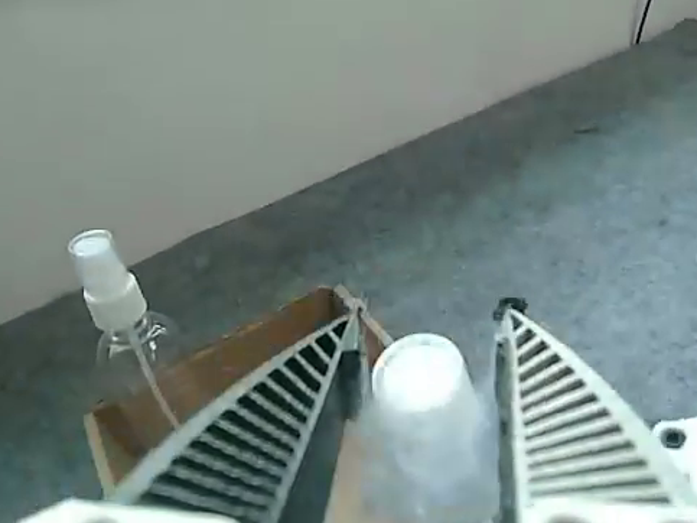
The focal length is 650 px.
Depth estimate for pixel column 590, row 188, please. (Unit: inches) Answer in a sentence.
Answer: The depth of pixel column 590, row 188 is 19.0 in.
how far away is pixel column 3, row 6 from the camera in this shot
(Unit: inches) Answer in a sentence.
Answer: The camera sees pixel column 3, row 6 at a depth of 15.0 in.
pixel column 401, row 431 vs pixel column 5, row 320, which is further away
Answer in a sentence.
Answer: As for pixel column 401, row 431 and pixel column 5, row 320, the farther away is pixel column 5, row 320.
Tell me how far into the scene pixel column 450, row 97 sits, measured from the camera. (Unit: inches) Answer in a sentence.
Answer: The picture puts pixel column 450, row 97 at a depth of 22.7 in.
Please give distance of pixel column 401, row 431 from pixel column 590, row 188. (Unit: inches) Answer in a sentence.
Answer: Going straight from pixel column 401, row 431 to pixel column 590, row 188 covers 16.0 in.
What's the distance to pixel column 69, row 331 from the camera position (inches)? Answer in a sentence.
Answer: Along the camera's viewing axis, pixel column 69, row 331 is 18.1 in out.
